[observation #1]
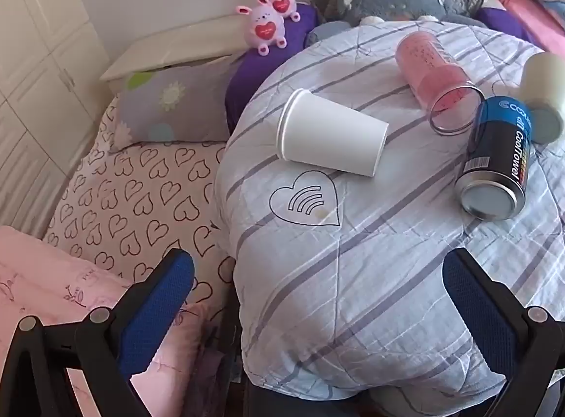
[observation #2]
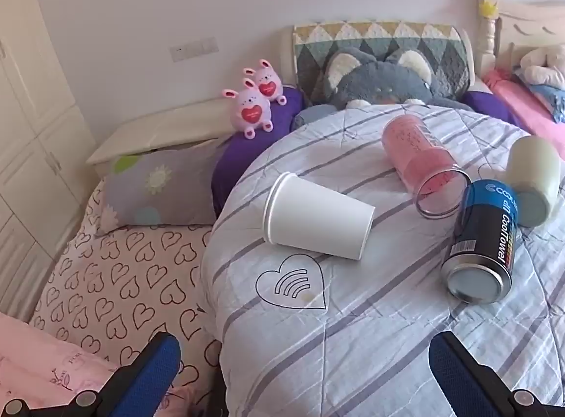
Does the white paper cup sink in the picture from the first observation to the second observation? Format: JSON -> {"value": "yes"}
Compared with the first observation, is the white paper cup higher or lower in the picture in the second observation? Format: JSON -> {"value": "lower"}
